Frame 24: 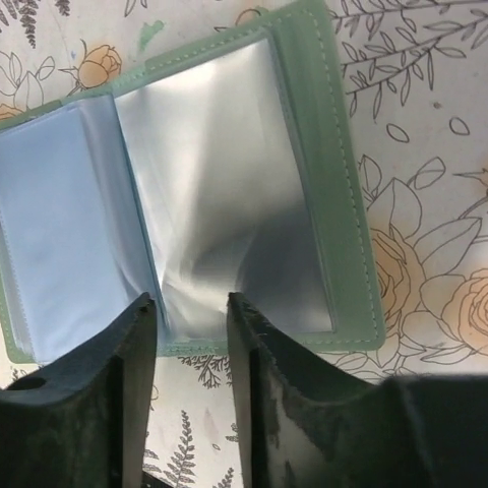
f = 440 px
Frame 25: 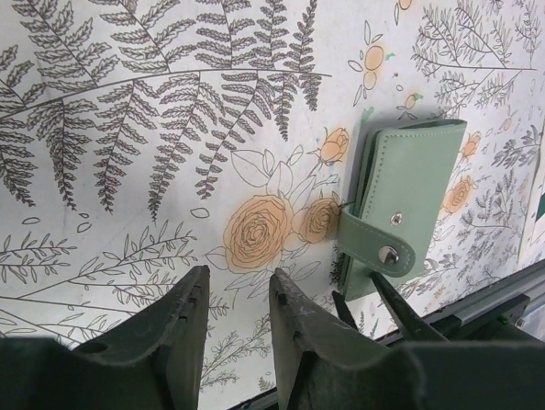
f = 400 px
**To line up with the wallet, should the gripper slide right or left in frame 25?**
right

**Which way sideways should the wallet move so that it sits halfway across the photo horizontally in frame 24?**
right

